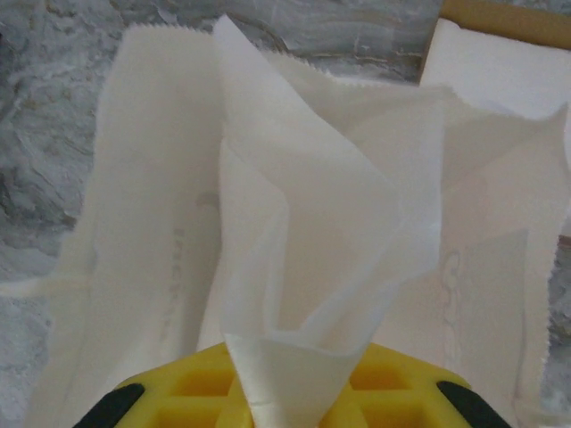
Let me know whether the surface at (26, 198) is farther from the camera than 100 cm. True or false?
False.
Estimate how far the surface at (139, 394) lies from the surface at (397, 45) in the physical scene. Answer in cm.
44.1 cm.
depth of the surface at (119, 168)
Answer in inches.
3.7 in.
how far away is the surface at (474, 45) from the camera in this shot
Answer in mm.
372 mm.
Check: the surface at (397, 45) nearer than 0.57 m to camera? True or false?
True.
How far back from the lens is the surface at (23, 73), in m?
0.428 m.
